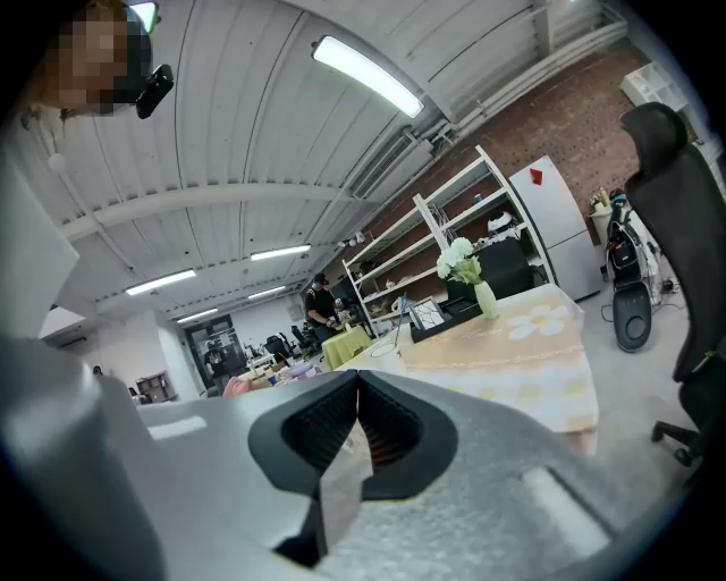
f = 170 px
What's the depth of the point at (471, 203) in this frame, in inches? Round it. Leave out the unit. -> 82
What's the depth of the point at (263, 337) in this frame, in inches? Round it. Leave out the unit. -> 183
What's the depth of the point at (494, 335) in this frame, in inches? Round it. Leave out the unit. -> 15
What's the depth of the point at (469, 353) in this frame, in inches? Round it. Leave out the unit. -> 15
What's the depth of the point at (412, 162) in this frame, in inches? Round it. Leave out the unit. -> 85
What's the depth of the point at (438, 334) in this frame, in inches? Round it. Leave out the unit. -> 23
